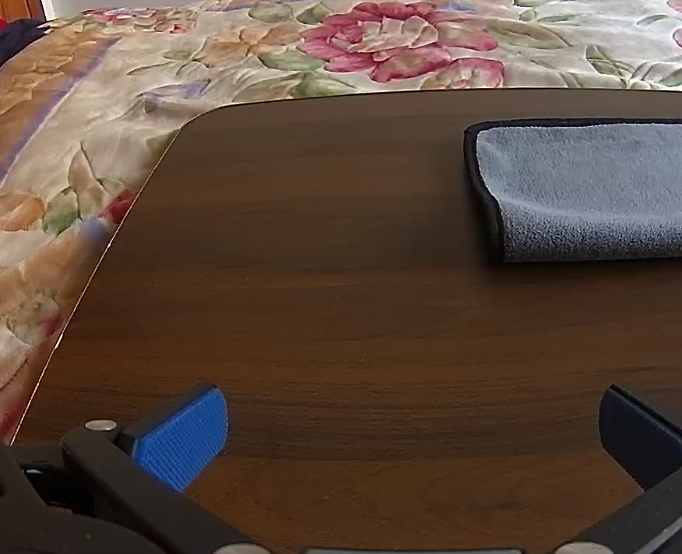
Operator: Tell me if the spot at pixel (421, 120) is farther away than the spot at pixel (209, 87). Return a boolean.
Robot: False
Operator: Tell me the distance between the camera and the spot at pixel (33, 134). Measure in m. Digits only.
Robot: 0.579
Operator: Of the spot at pixel (591, 1) and the spot at pixel (243, 432), which one is farther from the camera?
Robot: spot at pixel (591, 1)
